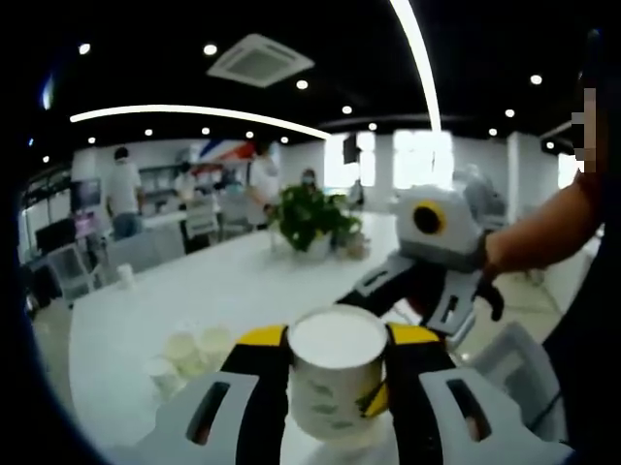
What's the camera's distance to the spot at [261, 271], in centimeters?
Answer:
77.1
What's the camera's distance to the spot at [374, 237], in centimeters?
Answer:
120.7
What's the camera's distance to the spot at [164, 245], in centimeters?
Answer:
198.3
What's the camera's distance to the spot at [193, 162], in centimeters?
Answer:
393.4
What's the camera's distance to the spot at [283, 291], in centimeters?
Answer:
63.4
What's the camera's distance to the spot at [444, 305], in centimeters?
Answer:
12.7
